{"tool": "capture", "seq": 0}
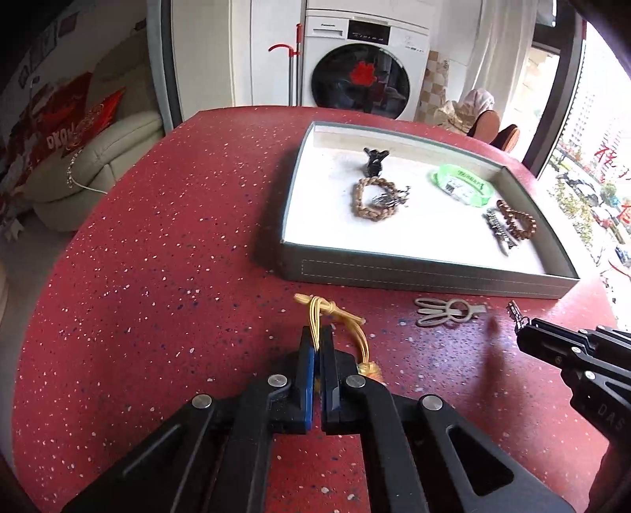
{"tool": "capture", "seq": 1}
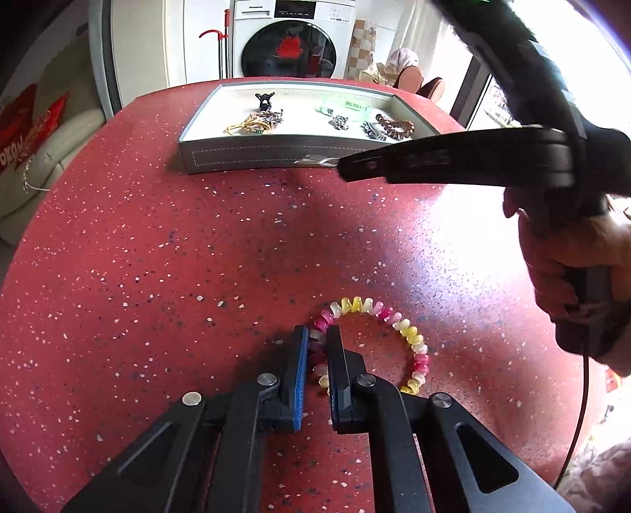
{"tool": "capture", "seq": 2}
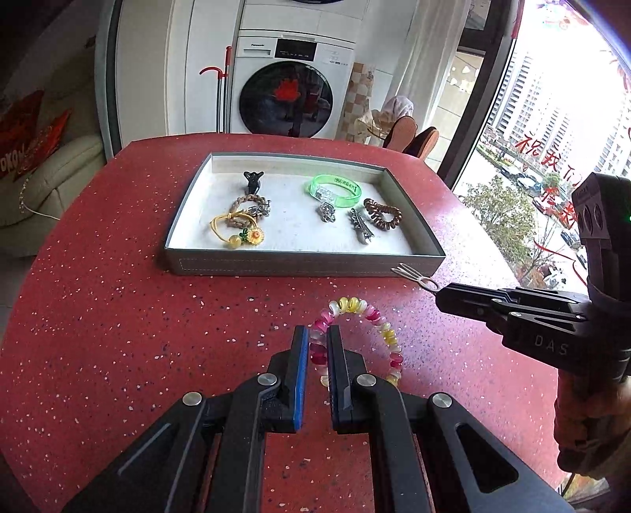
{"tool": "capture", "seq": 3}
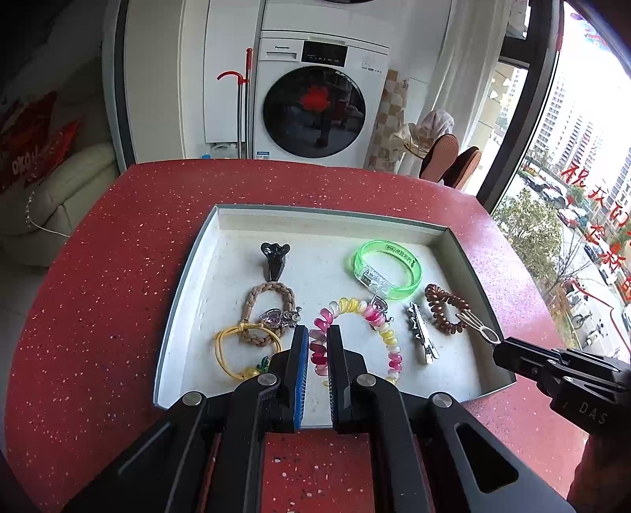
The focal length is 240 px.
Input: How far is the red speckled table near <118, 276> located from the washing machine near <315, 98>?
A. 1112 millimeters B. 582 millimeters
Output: A
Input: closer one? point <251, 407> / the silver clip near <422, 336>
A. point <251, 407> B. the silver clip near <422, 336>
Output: A
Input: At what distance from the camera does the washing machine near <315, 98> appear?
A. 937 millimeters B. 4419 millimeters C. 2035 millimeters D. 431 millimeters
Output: A
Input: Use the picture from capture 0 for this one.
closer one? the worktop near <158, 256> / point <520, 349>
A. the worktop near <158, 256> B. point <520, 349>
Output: B
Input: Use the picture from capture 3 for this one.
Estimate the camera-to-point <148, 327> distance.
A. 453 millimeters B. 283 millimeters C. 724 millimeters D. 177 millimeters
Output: D
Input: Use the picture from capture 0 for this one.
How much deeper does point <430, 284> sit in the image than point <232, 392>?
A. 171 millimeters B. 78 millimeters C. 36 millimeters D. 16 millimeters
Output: C
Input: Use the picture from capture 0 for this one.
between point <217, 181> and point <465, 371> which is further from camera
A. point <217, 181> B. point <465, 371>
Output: A
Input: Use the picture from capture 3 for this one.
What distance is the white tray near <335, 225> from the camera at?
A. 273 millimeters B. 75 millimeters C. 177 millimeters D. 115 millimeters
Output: A
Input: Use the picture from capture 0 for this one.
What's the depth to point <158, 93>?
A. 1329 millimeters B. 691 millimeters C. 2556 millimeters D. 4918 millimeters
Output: B
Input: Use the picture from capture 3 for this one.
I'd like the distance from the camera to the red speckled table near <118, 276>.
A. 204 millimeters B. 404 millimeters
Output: A
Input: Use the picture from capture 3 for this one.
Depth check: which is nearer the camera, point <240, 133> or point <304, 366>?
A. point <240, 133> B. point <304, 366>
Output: B
